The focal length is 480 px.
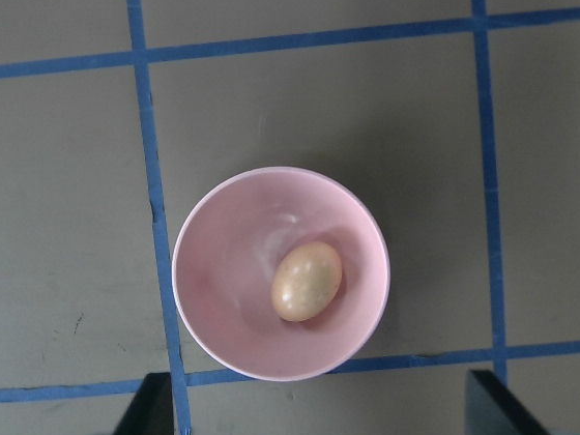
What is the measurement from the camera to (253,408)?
36.4 centimetres

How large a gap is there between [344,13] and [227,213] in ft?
0.528

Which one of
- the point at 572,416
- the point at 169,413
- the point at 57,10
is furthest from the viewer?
the point at 572,416

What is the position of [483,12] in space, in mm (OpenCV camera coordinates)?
(134, -142, 332)

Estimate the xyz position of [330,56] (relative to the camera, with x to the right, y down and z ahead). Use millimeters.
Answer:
(29, -113, 334)

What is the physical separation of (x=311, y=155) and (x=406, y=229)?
0.286 ft

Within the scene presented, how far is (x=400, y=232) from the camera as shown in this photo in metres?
0.349

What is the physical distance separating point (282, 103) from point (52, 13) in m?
0.173

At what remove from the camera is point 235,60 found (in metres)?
0.334

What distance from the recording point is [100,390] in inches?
14.24

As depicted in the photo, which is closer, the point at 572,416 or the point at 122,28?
the point at 122,28

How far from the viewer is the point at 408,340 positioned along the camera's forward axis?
1.176ft

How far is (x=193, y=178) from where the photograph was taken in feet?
1.126

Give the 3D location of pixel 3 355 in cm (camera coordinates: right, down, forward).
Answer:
(-21.6, 10.5, 35.9)

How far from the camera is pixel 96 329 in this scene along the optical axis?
1.169 ft

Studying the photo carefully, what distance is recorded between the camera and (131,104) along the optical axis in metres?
0.338

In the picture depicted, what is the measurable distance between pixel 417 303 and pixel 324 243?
3.44 inches

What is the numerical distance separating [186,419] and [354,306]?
0.160 metres

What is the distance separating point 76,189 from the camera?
0.344 m

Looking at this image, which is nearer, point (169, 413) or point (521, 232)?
point (169, 413)

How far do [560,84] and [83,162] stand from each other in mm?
343

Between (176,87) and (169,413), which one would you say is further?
(176,87)

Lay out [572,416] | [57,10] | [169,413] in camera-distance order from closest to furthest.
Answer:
[169,413] < [57,10] < [572,416]
